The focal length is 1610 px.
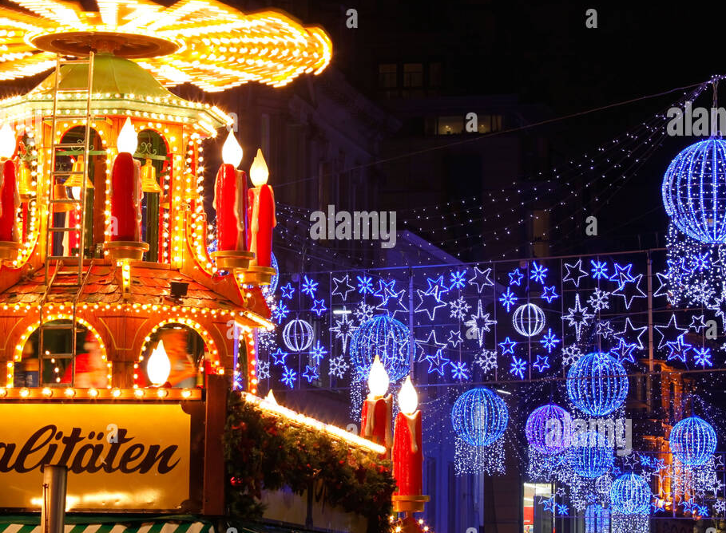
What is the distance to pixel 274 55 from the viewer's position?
706 inches

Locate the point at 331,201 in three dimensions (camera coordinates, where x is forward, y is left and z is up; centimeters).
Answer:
(5374, 107, 218)

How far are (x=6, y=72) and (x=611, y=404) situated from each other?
2168cm

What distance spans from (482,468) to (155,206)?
4641 centimetres

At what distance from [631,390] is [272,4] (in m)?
30.1

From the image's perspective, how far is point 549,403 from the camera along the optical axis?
47.7 m

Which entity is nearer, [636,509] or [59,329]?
[59,329]

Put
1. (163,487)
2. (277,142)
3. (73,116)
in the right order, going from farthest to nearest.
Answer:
(277,142)
(73,116)
(163,487)

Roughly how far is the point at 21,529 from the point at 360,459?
17.4 ft

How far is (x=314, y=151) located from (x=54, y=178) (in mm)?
34815

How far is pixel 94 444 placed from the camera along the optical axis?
1462cm

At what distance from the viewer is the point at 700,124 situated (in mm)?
31084

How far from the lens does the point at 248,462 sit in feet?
47.5

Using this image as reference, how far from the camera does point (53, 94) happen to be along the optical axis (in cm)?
1715

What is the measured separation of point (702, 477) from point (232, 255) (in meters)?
49.6

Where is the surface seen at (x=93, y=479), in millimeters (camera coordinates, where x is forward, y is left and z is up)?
(14590, 2453, -1941)

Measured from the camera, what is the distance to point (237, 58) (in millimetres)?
18066

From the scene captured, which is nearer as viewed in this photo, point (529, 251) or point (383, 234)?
point (383, 234)

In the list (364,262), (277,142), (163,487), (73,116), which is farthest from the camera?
(364,262)

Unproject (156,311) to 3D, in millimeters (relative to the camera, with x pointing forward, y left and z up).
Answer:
(16425, 2116, -461)

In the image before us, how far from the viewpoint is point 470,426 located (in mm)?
55751

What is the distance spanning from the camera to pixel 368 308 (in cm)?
3882

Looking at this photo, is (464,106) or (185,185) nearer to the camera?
(185,185)
